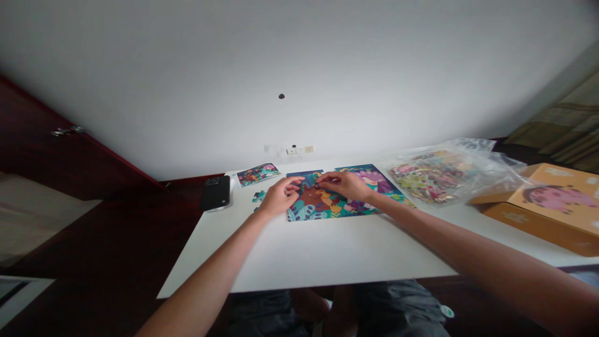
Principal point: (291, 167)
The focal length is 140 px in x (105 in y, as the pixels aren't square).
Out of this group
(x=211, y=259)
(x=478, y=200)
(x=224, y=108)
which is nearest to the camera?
(x=211, y=259)

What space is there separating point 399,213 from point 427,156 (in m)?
0.318

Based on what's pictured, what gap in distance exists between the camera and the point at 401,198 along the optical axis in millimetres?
373

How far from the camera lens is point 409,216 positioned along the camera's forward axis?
275 mm

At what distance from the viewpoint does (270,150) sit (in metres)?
1.467

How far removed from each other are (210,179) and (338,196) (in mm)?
430

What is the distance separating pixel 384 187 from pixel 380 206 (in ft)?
0.422

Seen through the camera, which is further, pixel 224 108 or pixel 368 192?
pixel 224 108

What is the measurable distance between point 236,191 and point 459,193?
598mm

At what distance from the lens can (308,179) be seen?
41.6 centimetres

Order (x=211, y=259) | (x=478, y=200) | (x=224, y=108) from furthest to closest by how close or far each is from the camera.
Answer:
(x=224, y=108), (x=478, y=200), (x=211, y=259)

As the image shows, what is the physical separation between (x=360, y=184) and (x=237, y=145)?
1491 mm

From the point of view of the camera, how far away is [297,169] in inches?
62.36

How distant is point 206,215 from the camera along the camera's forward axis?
422 mm

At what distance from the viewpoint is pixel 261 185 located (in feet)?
1.635

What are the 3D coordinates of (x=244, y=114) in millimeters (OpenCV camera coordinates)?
(-422, -636, 1299)

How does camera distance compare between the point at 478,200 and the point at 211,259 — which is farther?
the point at 478,200

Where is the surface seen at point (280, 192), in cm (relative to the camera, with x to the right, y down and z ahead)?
(-2.8, 8.0, 35.1)

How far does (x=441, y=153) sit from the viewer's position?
1.405ft

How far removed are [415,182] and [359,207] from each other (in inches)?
7.21

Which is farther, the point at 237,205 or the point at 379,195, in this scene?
the point at 237,205

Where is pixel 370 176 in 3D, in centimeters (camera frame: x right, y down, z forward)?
(25.1, 3.5, 46.0)

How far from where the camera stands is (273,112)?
1213mm
